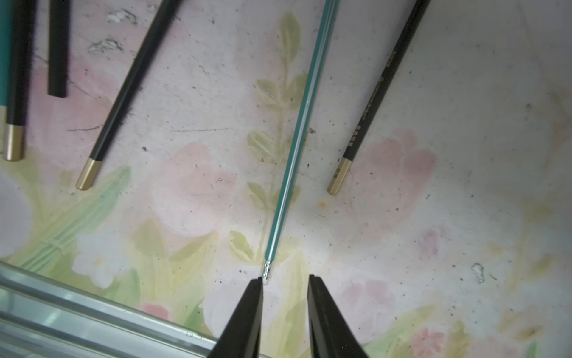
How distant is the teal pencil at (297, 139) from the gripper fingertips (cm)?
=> 8.3 cm
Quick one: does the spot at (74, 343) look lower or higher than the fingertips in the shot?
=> lower
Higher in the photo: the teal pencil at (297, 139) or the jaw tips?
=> the teal pencil at (297, 139)
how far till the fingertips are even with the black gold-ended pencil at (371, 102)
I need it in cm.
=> 7.0 cm
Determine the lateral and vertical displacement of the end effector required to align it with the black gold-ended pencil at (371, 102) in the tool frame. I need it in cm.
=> 5.4 cm right / 7.0 cm up
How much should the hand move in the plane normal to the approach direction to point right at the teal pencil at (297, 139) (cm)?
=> 0.8 cm right / 4.8 cm up
